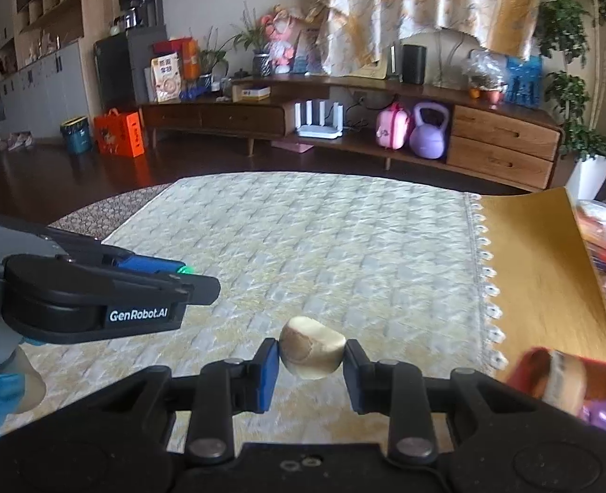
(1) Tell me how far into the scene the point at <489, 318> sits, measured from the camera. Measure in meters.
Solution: Around 0.328 meters.
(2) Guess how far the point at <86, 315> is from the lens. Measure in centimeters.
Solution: Around 10.6 centimeters.
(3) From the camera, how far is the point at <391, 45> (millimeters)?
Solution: Around 1517 millimeters.
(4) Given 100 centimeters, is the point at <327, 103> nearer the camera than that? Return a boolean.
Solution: False
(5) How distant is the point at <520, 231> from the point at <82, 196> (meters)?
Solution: Around 2.131 meters.
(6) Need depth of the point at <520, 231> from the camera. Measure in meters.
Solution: Around 0.461 meters.
